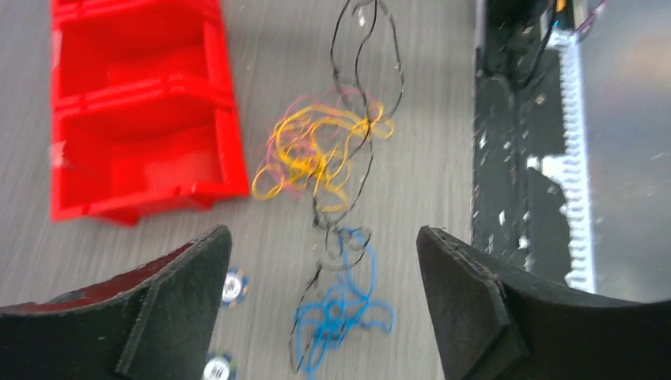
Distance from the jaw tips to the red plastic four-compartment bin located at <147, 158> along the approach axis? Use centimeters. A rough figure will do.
22 cm

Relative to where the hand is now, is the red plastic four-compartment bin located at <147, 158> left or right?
left

